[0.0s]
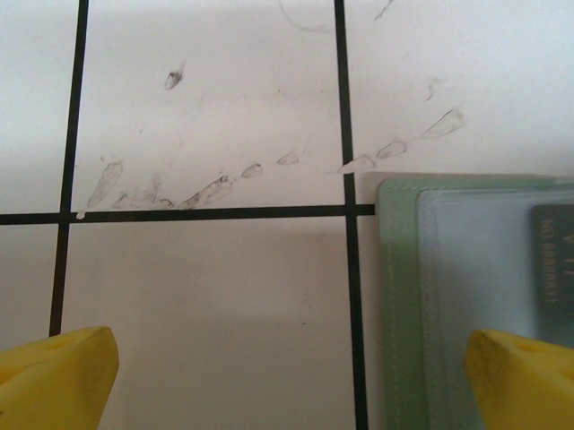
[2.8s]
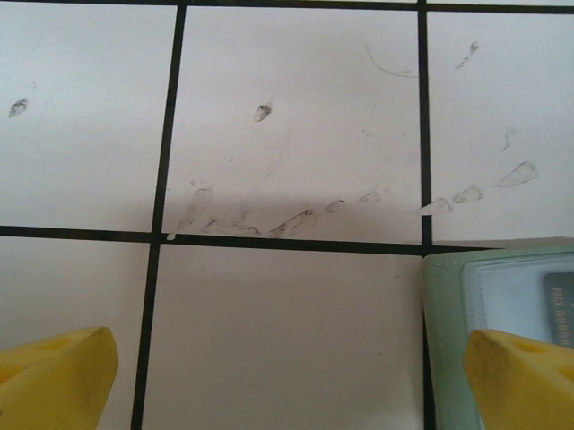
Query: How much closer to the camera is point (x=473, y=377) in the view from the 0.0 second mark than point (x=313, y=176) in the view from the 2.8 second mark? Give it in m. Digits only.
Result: 0.041
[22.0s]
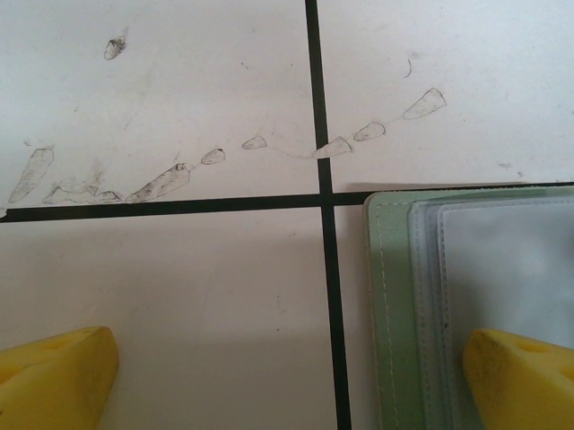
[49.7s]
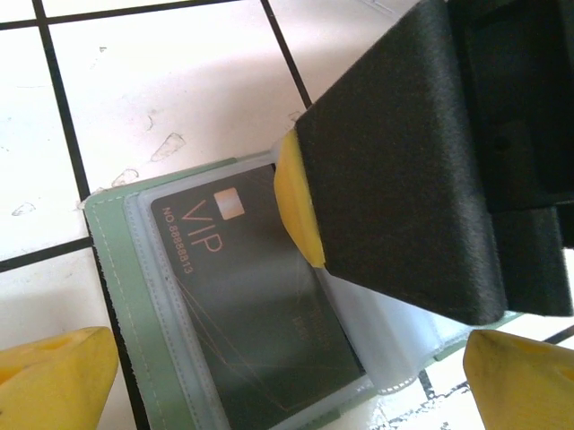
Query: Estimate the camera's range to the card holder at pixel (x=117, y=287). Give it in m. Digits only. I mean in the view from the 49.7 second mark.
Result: 0.120
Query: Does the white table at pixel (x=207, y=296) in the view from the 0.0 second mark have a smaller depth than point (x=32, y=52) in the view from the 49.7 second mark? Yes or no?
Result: yes
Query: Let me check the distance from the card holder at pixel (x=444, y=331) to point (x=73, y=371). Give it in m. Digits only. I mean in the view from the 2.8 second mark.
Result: 0.112
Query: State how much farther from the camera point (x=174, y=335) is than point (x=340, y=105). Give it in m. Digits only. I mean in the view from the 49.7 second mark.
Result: 0.045
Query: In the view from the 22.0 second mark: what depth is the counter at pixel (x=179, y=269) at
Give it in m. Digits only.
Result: 0.101
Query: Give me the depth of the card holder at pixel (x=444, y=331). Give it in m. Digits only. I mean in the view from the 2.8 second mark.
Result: 0.123
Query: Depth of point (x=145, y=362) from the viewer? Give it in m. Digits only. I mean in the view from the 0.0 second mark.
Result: 0.114
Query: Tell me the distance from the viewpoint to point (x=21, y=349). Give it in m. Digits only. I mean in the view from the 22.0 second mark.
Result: 0.077
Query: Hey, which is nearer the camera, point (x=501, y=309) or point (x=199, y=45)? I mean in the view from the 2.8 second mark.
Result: point (x=501, y=309)
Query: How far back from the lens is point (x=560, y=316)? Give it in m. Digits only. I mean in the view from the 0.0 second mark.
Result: 0.104
